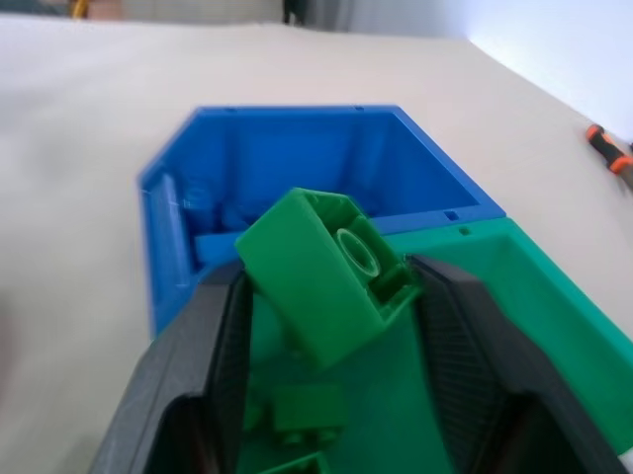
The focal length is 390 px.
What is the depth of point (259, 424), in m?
0.168
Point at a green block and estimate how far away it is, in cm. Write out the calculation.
Position in the image: (315, 256)
Endpoints: (272, 207), (376, 336)
Size in pixels = sqrt((376 - 272)^2 + (336 - 207)^2) = 166 px
Actual size ≈ 3.4 cm
Depth = focal length * actual size / size in pixels = 390 * 3.4 / 166 = 8.0 cm
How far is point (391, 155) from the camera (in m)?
0.274
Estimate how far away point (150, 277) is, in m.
0.187
